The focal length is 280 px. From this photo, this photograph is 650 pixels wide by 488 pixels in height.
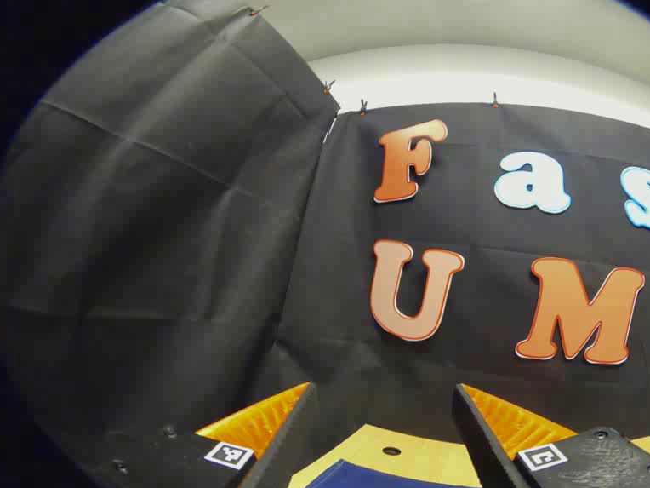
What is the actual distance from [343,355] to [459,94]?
3.617ft

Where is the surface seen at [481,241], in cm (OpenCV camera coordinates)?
(40.2, -1.5, 62.3)

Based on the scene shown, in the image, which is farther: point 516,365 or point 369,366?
point 369,366

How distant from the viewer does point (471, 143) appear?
68.5 cm

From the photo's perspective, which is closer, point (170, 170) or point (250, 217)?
point (170, 170)

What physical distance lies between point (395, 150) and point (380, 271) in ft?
1.485

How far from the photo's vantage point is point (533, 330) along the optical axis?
1.662 feet

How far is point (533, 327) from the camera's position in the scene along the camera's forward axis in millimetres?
508

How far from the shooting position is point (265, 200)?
2.859 feet

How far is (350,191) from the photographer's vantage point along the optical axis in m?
0.907

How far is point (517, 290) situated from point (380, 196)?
515 mm

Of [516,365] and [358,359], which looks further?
[358,359]

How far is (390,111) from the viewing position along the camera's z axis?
2.858 ft

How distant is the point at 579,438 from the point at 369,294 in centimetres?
78.5

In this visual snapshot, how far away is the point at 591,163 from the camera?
46.0 cm

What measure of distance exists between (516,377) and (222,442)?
0.772m

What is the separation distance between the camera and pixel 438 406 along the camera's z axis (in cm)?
62.8

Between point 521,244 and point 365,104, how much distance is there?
82.8 centimetres

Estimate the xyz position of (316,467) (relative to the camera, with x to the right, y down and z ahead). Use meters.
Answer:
(-0.069, 0.632, 0.474)

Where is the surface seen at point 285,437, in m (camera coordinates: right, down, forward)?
(-0.022, 0.087, 0.085)

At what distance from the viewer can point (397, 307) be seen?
0.737m
